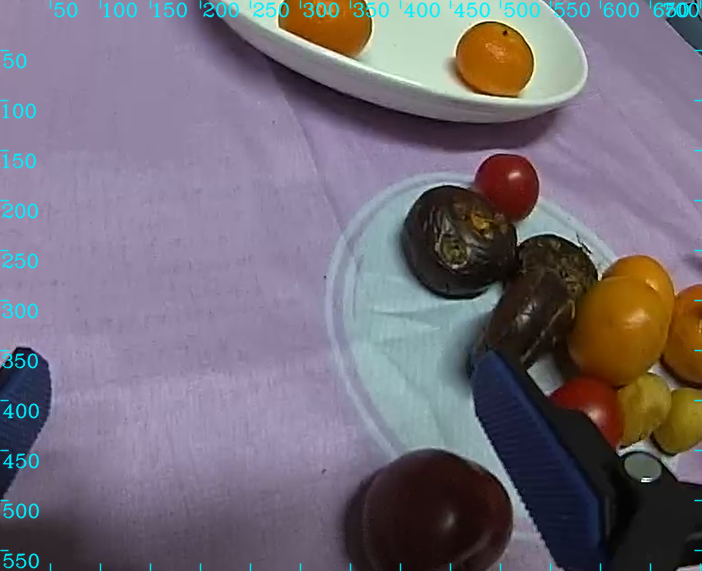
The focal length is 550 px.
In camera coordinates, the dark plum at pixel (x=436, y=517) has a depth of 12.0 centimetres.
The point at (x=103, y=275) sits 16.7 centimetres from the camera.
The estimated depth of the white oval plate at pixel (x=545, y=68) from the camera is 31.7 centimetres.
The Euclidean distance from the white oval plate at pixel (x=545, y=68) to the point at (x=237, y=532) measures 31.1 centimetres.
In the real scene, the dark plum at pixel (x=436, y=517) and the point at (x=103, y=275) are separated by 12.5 centimetres, point to point.
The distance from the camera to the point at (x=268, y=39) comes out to 22.3 centimetres.
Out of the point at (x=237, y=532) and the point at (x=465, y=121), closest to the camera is the point at (x=237, y=532).
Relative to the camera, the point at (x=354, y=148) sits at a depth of 23.7 centimetres.
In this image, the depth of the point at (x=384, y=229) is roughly 21.6 centimetres.
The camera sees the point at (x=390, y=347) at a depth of 18.5 centimetres.
